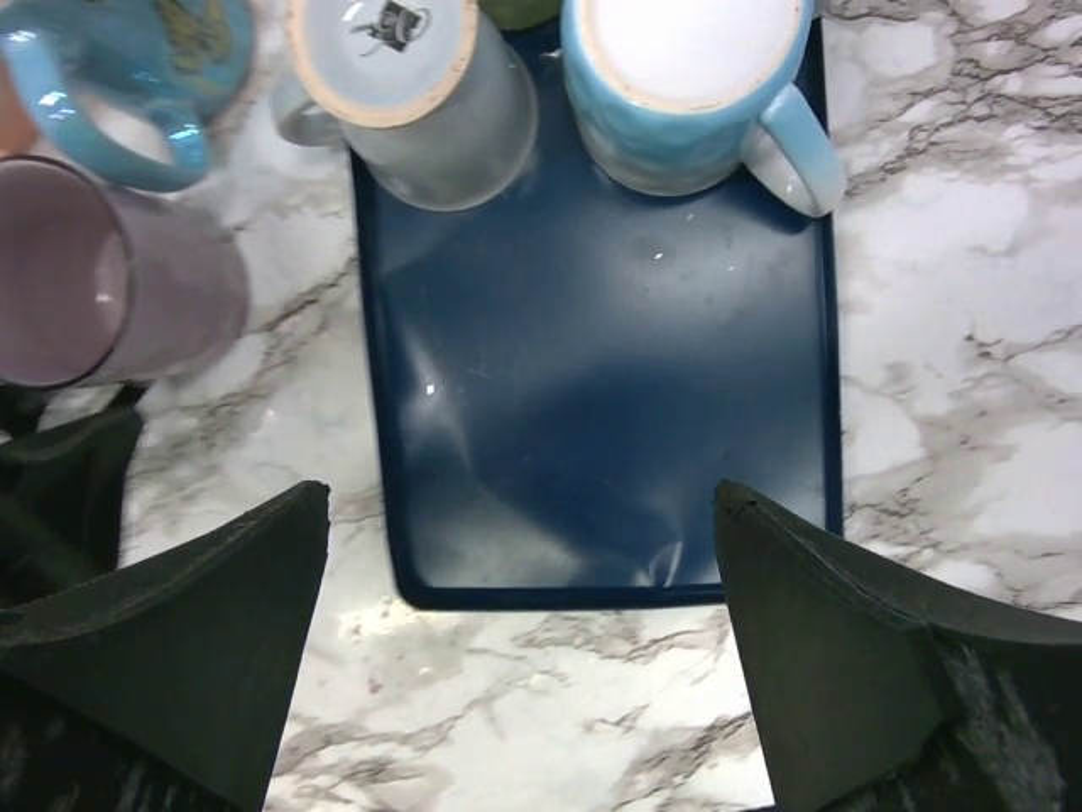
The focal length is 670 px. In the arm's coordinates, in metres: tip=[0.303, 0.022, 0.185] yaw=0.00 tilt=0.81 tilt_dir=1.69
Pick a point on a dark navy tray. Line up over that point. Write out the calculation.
Dark navy tray: at (595, 351)
Going straight down, the gripper lands at: (574, 424)
Offset right in the picture ~ 0.010 m
Offset up in the picture ~ 0.035 m
Picture right, in the arm's axes = (cos(yaw), sin(yaw)) = (cos(0.00), sin(0.00)) = (1.000, 0.000)
Picture up, in the arm's axes = (-sin(yaw), cos(yaw)) = (0.000, 1.000)
Move = offset right * picture right + offset up * picture up = 0.010 * (1.000, 0.000) + 0.035 * (0.000, 1.000) = (0.010, 0.035) m
Target = tip + move = (0.303, 0.022) + (0.010, 0.035) = (0.313, 0.057) m
Length of the move = sqrt(0.010**2 + 0.035**2) = 0.036 m
Lined up to begin with (within 0.02 m)? 0.036 >= 0.02, so no
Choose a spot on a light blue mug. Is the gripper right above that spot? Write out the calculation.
Light blue mug: at (166, 60)
Going straight down, the gripper lands at: (574, 424)
Offset right in the picture ~ -0.164 m
Offset up in the picture ~ 0.156 m
Picture right, in the arm's axes = (cos(yaw), sin(yaw)) = (cos(0.00), sin(0.00)) = (1.000, 0.000)
Picture up, in the arm's axes = (-sin(yaw), cos(yaw)) = (0.000, 1.000)
Move = offset right * picture right + offset up * picture up = -0.164 * (1.000, 0.000) + 0.156 * (0.000, 1.000) = (-0.164, 0.156) m
Target = tip + move = (0.303, 0.022) + (-0.164, 0.156) = (0.139, 0.178) m
Length of the move = sqrt((-0.164)**2 + 0.156**2) = 0.226 m
Lined up (within 0.02 m)? 0.226 >= 0.02, so no
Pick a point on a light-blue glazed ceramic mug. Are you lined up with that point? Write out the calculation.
Light-blue glazed ceramic mug: at (682, 92)
Going straight down, the gripper lands at: (574, 424)
Offset right in the picture ~ 0.042 m
Offset up in the picture ~ 0.117 m
Picture right, in the arm's axes = (cos(yaw), sin(yaw)) = (cos(0.00), sin(0.00)) = (1.000, 0.000)
Picture up, in the arm's axes = (-sin(yaw), cos(yaw)) = (0.000, 1.000)
Move = offset right * picture right + offset up * picture up = 0.042 * (1.000, 0.000) + 0.117 * (0.000, 1.000) = (0.042, 0.117) m
Target = tip + move = (0.303, 0.022) + (0.042, 0.117) = (0.345, 0.139) m
Length of the move = sqrt(0.042**2 + 0.117**2) = 0.124 m
Lined up (within 0.02 m)? 0.124 >= 0.02, so no
